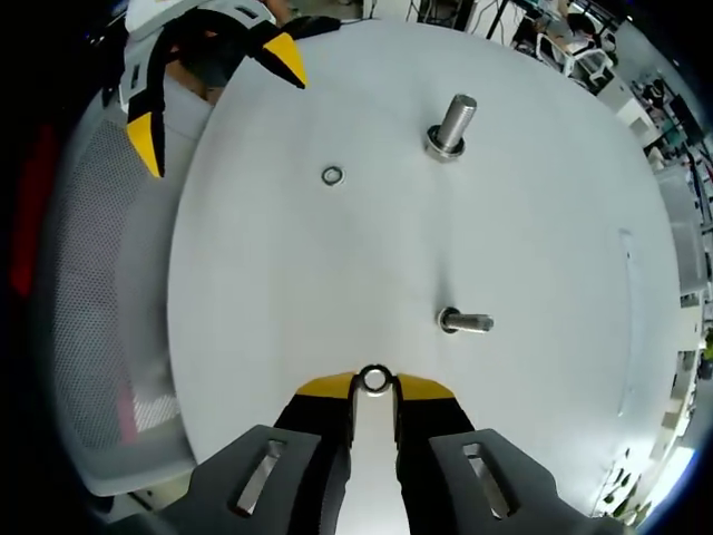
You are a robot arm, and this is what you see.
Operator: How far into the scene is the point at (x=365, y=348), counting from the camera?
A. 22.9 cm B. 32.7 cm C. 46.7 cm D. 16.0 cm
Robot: D
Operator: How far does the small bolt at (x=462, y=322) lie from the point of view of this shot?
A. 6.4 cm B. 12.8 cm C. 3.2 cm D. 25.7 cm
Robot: B
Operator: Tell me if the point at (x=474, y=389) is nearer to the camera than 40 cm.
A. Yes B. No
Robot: A
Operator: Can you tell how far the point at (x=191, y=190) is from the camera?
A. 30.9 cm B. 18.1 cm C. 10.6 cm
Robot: B
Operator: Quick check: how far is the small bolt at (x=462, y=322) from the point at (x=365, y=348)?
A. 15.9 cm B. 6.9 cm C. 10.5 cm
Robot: B
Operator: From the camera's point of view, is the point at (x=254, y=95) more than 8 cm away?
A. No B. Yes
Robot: B
